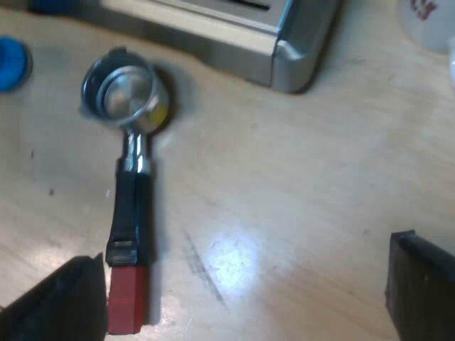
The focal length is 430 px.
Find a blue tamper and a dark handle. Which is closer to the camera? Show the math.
Blue tamper: at (11, 62), depth ≈ 36.7 cm
Dark handle: at (131, 207), depth ≈ 32.0 cm
Depths: 32.0 < 36.7
Closer to the camera: dark handle
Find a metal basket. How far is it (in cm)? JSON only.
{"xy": [126, 96], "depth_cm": 34.3}
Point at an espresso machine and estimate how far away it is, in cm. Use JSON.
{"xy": [242, 32], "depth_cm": 29.5}
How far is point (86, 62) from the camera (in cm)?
37.5
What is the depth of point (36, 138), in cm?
36.9
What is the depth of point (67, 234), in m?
0.348
